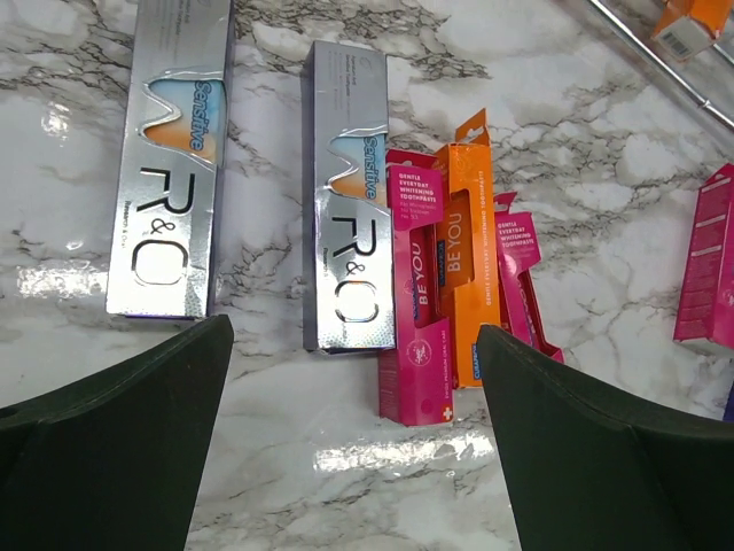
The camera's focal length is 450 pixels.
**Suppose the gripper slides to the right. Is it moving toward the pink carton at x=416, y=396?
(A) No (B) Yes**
B

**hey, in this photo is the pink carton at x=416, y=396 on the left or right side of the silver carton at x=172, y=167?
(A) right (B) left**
A

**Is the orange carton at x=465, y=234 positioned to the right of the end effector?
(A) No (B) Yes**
B

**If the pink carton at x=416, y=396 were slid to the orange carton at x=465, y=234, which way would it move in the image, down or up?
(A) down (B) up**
B

